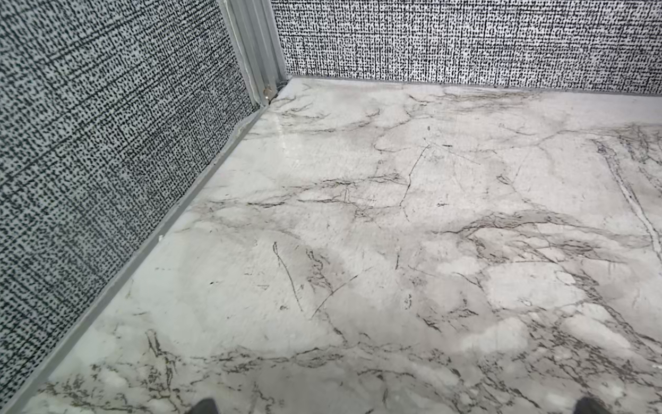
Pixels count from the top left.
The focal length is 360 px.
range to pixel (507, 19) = 0.373 m
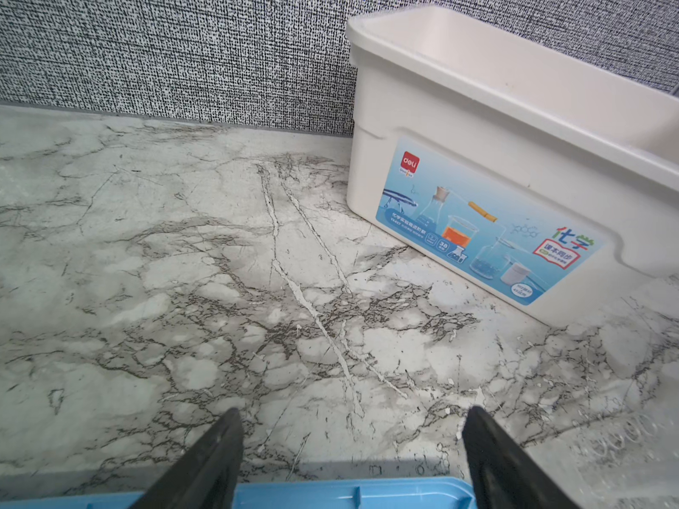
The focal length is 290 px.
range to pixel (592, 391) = 0.253 m
